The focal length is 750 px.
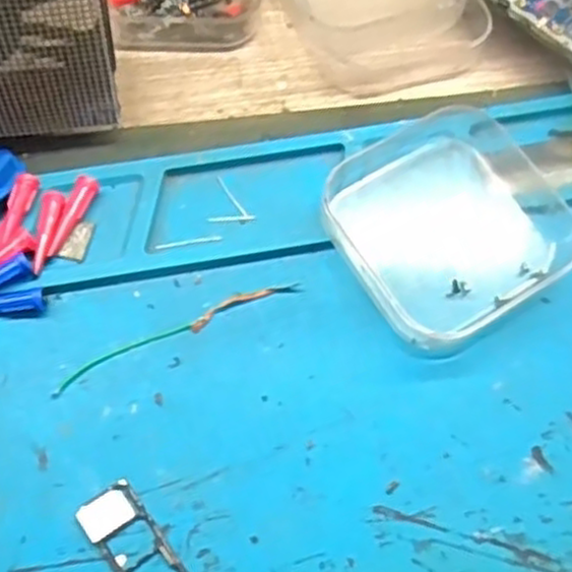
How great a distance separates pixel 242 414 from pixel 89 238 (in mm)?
72

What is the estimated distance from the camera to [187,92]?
0.264 metres

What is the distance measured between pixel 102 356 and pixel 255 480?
2.20 inches

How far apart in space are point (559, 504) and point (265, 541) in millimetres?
78

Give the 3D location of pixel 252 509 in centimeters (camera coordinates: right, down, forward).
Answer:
(-0.9, 5.9, 19.6)

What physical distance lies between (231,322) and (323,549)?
2.66 inches

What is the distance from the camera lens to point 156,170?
237 mm

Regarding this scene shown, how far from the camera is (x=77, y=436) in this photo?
20.0 centimetres

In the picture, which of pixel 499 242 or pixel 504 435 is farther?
pixel 499 242

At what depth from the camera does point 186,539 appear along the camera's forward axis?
0.191 meters

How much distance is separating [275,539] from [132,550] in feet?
0.120

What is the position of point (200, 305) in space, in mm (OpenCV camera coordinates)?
(-25, 6, 221)

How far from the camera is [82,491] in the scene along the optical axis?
0.194 m

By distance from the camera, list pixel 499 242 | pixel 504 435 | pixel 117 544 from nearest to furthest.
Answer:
pixel 117 544 → pixel 504 435 → pixel 499 242

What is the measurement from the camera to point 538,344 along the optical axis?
223mm

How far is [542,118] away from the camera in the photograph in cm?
25.6

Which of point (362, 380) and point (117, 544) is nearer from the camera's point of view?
point (117, 544)

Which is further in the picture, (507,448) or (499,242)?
(499,242)

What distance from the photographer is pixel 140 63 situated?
269 millimetres

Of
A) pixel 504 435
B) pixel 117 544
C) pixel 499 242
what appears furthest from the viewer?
pixel 499 242

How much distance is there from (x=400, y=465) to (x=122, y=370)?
0.081 metres

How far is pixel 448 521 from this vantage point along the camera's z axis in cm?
19.8

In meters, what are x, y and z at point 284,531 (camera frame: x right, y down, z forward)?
(0.000, 0.064, 0.194)
